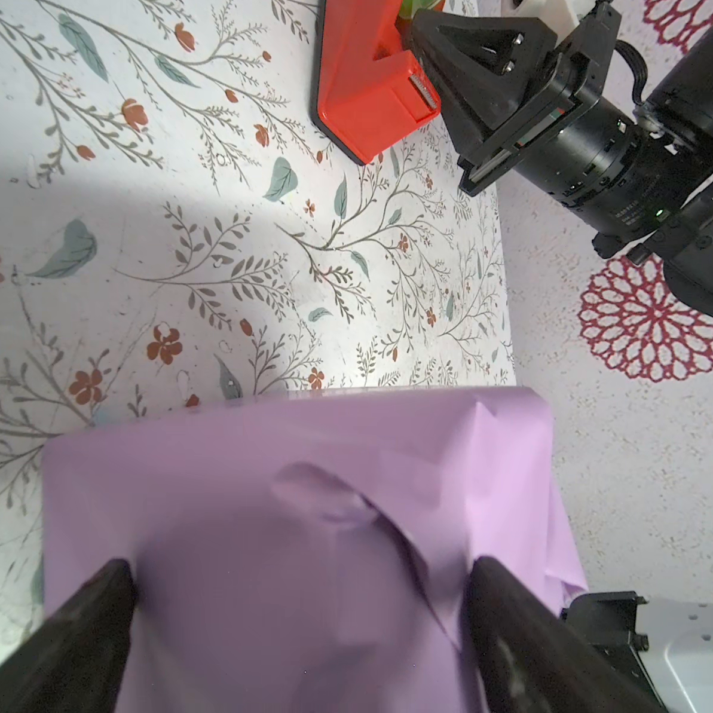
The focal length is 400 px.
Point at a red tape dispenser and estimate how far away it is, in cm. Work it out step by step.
Location: (372, 98)
Edge pixels: (315, 80), (428, 80)
Span in pixels = 428 - 315 = 113 px
Physical span ≈ 7.2 cm
Depth = focal length × physical span / span in pixels = 400 × 7.2 / 113 = 25.5 cm
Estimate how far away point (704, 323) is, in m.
0.484
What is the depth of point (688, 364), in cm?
49.6
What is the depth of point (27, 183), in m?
0.140
